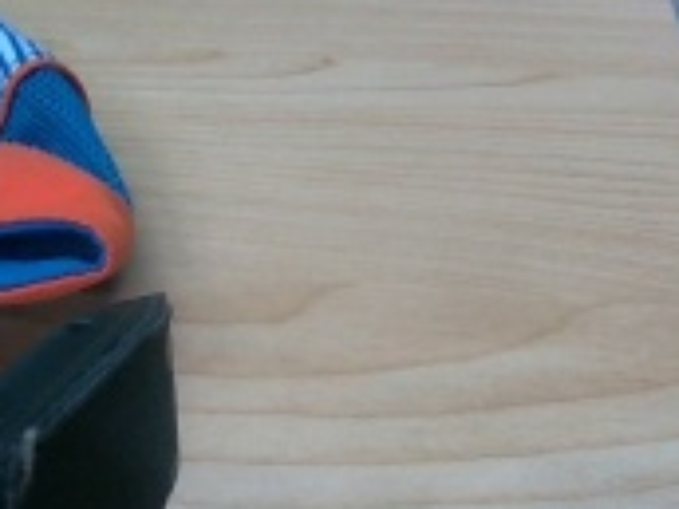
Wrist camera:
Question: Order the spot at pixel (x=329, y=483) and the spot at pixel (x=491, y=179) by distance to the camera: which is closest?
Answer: the spot at pixel (x=329, y=483)

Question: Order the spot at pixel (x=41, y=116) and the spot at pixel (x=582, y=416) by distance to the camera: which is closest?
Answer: the spot at pixel (x=582, y=416)

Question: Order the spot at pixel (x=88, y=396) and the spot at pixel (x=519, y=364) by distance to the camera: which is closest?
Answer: the spot at pixel (x=88, y=396)

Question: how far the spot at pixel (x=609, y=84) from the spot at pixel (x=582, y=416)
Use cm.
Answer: 12.6 cm

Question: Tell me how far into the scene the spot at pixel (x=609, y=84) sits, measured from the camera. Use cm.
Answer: 24.6 cm

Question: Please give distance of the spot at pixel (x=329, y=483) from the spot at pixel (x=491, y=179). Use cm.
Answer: 9.6 cm

